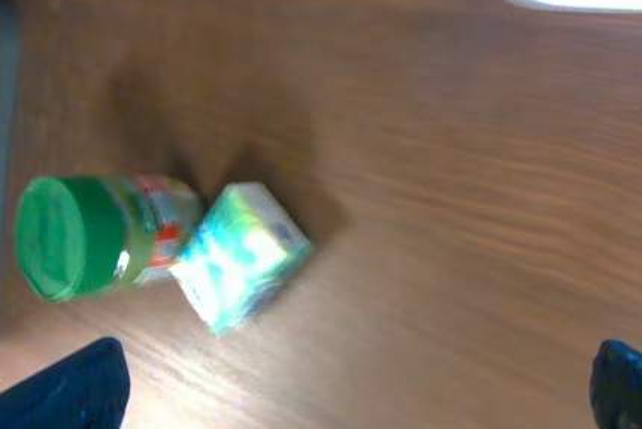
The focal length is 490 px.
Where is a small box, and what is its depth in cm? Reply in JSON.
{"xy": [247, 248], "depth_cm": 25.7}
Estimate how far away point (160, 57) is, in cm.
33.5
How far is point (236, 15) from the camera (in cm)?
30.0
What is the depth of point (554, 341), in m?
0.21
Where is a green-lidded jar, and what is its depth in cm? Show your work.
Pixel: (105, 226)
Endpoints: (108, 177), (108, 290)
Size in pixels = 290 − 177 = 113 px
Physical size ≈ 6.1 cm
Depth = focal length × physical size / size in pixels = 490 × 6.1 / 113 = 26.5 cm
